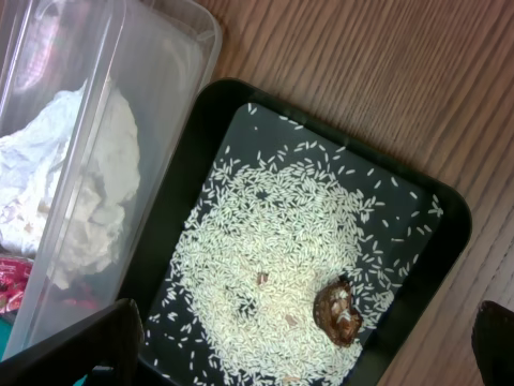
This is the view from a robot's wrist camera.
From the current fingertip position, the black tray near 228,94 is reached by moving 0.054 meters left, 0.033 meters up and 0.173 meters forward.
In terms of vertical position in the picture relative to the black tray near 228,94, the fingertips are further down.
